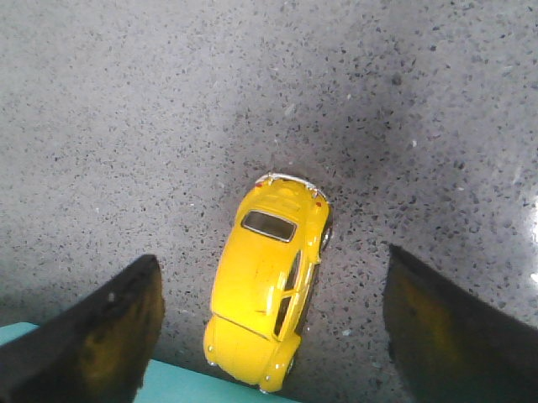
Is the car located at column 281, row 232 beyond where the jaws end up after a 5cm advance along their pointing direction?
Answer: yep
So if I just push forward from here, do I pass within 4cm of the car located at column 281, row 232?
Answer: yep
